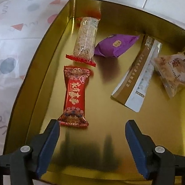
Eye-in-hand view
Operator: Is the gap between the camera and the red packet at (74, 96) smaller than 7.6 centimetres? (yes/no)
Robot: no
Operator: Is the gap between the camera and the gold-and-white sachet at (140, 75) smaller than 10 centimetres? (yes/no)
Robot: no
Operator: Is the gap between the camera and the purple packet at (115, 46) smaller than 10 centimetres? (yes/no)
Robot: no
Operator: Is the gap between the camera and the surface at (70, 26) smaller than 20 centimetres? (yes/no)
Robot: no
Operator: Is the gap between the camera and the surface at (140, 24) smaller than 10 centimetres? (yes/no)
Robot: no
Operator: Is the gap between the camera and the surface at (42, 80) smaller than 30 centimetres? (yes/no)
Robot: yes
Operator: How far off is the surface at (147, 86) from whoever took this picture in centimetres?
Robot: 20.2 centimetres
